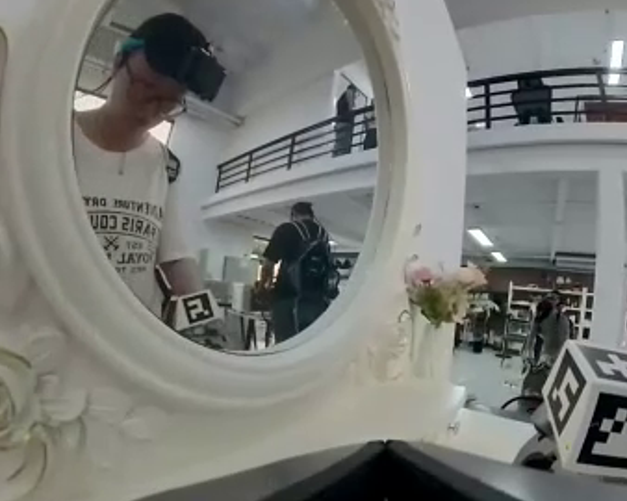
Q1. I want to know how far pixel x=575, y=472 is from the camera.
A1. 89 millimetres

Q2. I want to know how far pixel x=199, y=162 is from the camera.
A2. 280 millimetres

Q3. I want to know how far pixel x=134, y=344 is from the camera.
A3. 194 millimetres

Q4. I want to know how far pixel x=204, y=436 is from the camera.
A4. 233 millimetres

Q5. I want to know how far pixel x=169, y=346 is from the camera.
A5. 214 millimetres

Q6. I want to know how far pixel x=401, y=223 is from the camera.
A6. 481 millimetres

